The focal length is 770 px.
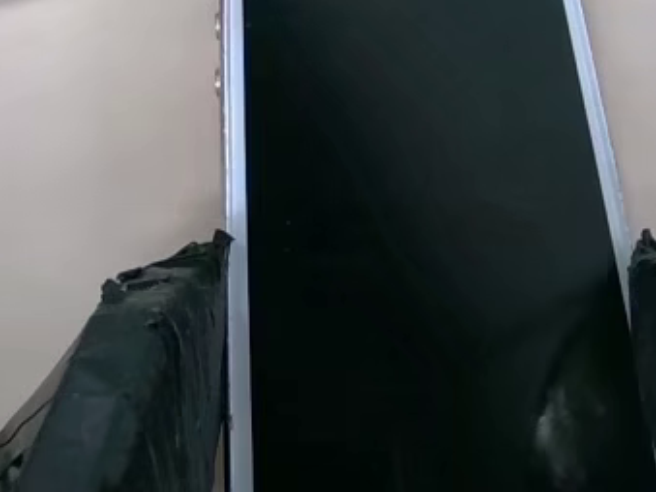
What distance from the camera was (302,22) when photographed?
114mm

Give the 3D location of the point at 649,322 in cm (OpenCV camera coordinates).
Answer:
(3.9, 0.9, 9.2)

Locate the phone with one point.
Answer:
[420,237]

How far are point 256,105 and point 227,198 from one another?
0.57 inches

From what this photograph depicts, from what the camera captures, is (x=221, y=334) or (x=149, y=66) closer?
(x=221, y=334)

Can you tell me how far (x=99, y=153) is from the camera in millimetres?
117

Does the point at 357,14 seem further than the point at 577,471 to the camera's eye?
Yes

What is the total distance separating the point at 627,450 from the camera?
0.304 ft

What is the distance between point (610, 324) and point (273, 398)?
0.145 ft

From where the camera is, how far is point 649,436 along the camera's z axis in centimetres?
9.3

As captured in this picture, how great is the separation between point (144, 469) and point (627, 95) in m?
0.098

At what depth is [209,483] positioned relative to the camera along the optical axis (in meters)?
0.088

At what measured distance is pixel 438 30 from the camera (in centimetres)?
11.7

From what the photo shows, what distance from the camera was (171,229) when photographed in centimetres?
11.3

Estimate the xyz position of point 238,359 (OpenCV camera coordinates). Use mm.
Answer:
(-11, 14, 96)

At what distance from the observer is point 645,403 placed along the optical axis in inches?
3.69
